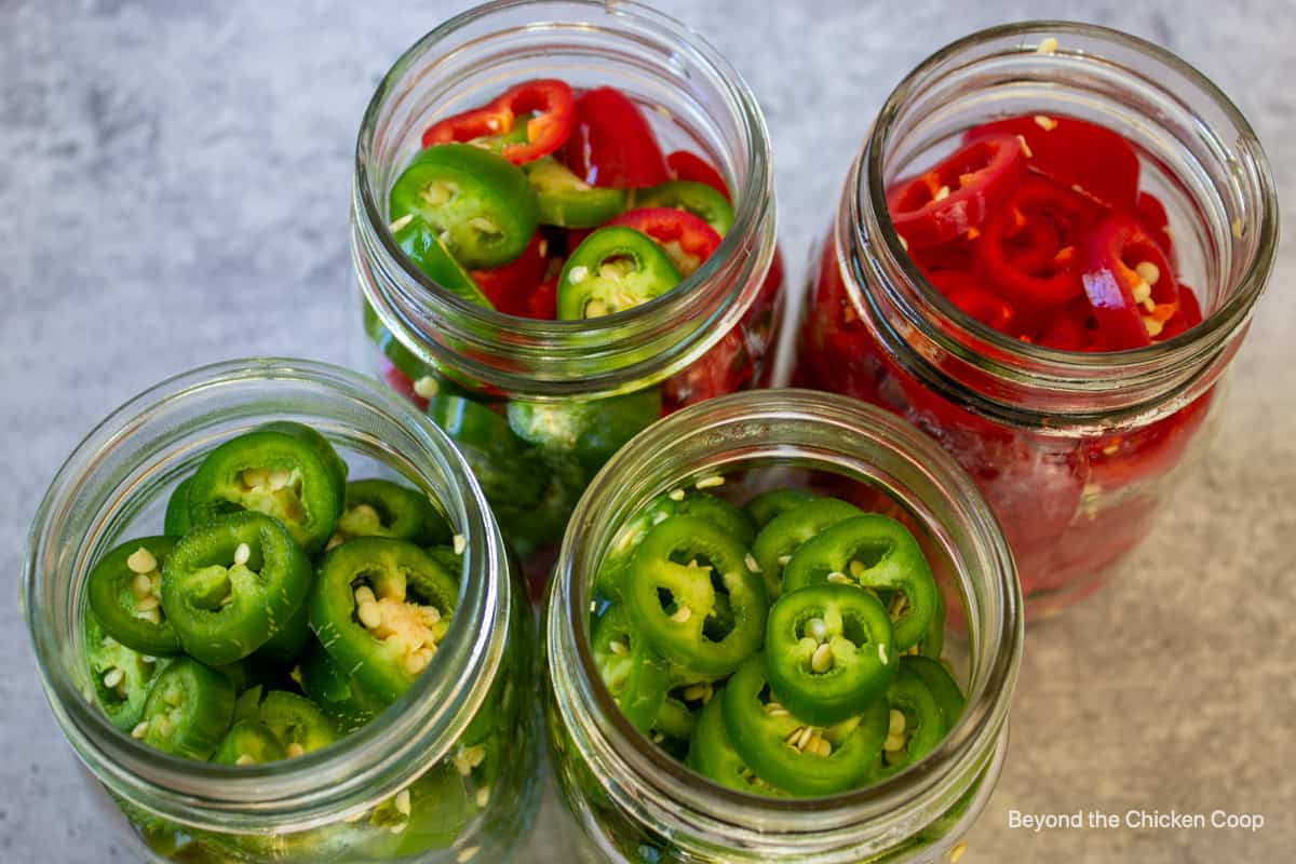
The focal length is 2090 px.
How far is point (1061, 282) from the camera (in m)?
0.379
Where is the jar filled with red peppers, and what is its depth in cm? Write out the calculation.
Position in the image: (1049, 281)
Edges: (1038, 612), (1054, 22)
Apparent size = sqrt((1054 - 1038)^2 + (612 - 22)^2) = 590 px
True size ≈ 10.9 cm
Distance from the camera = focal length * true size / apparent size = 2090 * 10.9 / 590 = 38.6 cm
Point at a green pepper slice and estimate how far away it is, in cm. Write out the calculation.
Position in the image: (798, 739)
Edges: (724, 706), (871, 770)
Apparent size = sqrt((871 - 724)^2 + (770 - 706)^2) = 160 px
True size ≈ 2.5 cm
Distance from the camera = focal length * true size / apparent size = 2090 * 2.5 / 160 = 32.7 cm
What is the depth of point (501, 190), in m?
0.372
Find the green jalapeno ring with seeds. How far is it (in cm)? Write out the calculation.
Position in the image: (693, 593)
Edges: (659, 524), (732, 670)
Apparent size = sqrt((732 - 659)^2 + (670 - 524)^2) = 163 px
True size ≈ 2.7 cm
Distance from the camera = focal length * true size / apparent size = 2090 * 2.7 / 163 = 34.6 cm
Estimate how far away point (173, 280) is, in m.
0.484
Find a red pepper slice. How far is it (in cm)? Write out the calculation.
Position in the image: (1074, 154)
Edges: (976, 125), (1136, 180)
Apparent size = sqrt((1136 - 976)^2 + (180 - 125)^2) = 169 px
True size ≈ 3.2 cm
Distance from the camera = focal length * true size / apparent size = 2090 * 3.2 / 169 = 39.6 cm
